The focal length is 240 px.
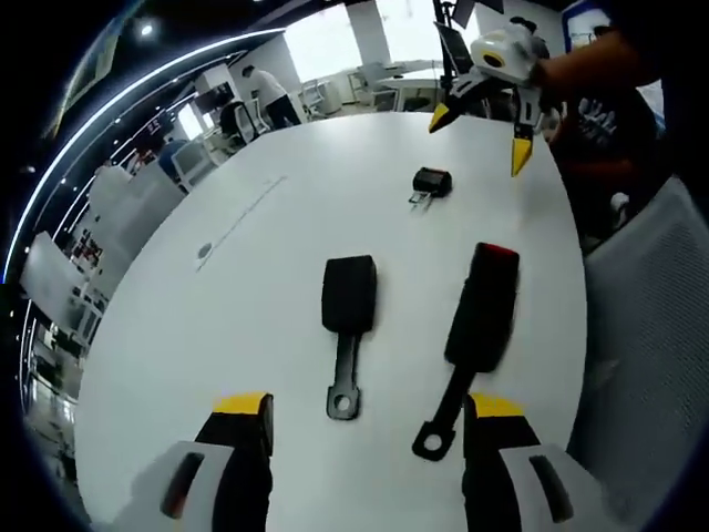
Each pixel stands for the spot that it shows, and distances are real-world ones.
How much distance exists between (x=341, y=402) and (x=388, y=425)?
0.046m

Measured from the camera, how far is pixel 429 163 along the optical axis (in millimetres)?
371

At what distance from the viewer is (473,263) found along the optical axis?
0.694 ft

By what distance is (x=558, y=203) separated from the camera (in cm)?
25.8

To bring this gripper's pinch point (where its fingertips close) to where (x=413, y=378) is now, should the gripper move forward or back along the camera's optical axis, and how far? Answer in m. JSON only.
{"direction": "forward", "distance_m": 0.071}

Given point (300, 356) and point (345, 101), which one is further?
point (345, 101)

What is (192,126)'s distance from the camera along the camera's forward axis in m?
2.214

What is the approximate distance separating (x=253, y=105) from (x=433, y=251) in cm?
323.1

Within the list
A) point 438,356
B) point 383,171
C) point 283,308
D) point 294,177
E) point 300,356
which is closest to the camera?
point 438,356

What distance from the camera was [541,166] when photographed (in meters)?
0.318

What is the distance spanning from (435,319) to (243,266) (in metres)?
0.281

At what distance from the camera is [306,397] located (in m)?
0.196

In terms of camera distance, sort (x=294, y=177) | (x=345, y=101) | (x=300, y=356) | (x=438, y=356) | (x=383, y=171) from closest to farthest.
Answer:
(x=438, y=356) < (x=300, y=356) < (x=383, y=171) < (x=294, y=177) < (x=345, y=101)

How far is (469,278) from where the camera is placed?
0.659 feet

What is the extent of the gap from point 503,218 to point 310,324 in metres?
0.273

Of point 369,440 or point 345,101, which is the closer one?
point 369,440

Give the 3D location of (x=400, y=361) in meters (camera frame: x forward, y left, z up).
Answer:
(0.198, -0.032, -0.071)

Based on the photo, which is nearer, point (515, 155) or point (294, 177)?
point (515, 155)

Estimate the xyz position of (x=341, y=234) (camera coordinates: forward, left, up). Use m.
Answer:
(0.308, 0.031, 0.063)

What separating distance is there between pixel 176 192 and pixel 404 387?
43.39 inches

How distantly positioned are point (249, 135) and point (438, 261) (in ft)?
9.780

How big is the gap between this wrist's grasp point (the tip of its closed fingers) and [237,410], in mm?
69

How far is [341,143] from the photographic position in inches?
20.10

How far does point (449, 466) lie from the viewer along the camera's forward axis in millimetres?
136

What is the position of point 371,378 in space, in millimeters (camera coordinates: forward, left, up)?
(196, -6, -86)

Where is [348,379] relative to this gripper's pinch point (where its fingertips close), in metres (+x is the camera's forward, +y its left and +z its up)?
(0.078, 0.018, -0.027)

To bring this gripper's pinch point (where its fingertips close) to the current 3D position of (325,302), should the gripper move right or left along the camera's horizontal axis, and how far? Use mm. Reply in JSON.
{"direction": "left", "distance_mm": 42}
